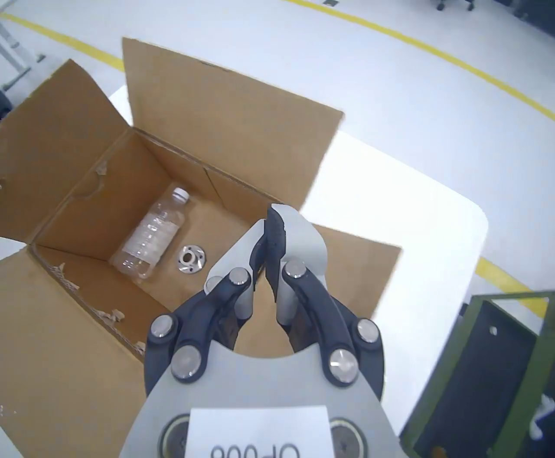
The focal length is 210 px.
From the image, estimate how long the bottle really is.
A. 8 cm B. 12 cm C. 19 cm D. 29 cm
C
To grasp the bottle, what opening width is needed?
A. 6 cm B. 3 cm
A
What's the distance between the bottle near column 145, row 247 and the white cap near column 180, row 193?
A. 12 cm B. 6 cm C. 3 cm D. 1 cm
A
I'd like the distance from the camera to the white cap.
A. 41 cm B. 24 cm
A
